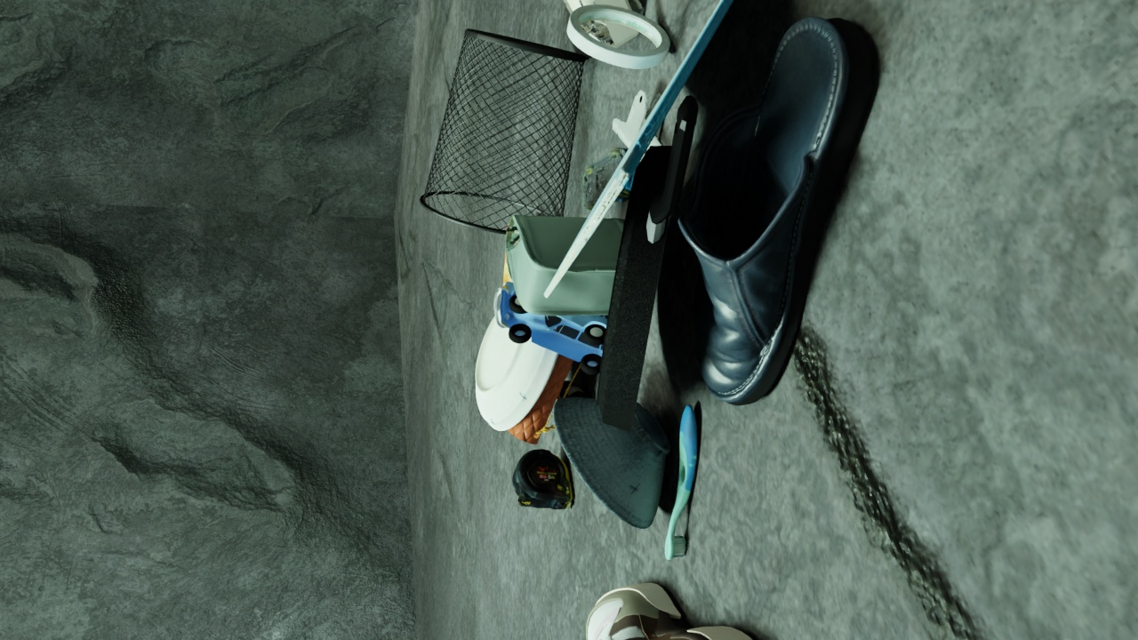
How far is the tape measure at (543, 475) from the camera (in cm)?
101.0
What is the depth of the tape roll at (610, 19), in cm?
72.9
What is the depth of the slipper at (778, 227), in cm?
53.5
